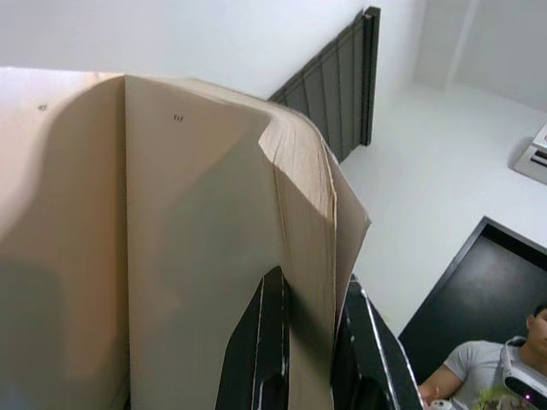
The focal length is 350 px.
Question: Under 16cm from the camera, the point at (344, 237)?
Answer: Yes.

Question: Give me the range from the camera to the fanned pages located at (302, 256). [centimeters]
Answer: From the viewpoint of this photo, the fanned pages located at (302, 256) is 8.5cm away.

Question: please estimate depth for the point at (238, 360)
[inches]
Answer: The point at (238, 360) lies at roughly 2.7in from the camera.

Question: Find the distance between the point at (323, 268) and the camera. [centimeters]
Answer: Measured from the camera, the point at (323, 268) is 7.8cm away.

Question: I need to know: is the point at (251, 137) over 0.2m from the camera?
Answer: No.

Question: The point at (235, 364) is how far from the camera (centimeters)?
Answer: In camera coordinates, the point at (235, 364) has a depth of 6.9cm.

